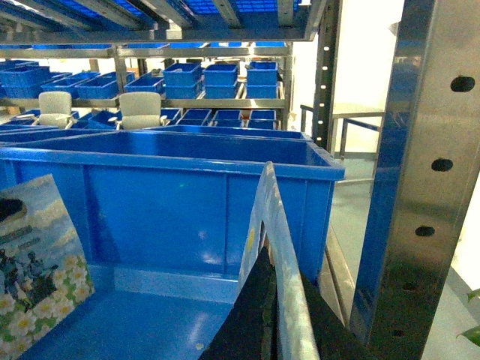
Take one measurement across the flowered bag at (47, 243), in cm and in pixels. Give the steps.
True size ≈ 16.3 cm
Edges: (47, 175), (47, 333)
Size in the image = 333 − 175 = 158 px
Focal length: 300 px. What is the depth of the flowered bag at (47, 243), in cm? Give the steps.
Depth = focal length × true size / size in the image = 300 × 16.3 / 158 = 30.9 cm
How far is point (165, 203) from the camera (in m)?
0.379
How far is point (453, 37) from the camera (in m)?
0.167
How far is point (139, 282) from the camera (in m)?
0.411
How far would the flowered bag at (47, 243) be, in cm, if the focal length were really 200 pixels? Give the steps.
Depth = focal length × true size / size in the image = 200 × 16.3 / 158 = 20.6 cm
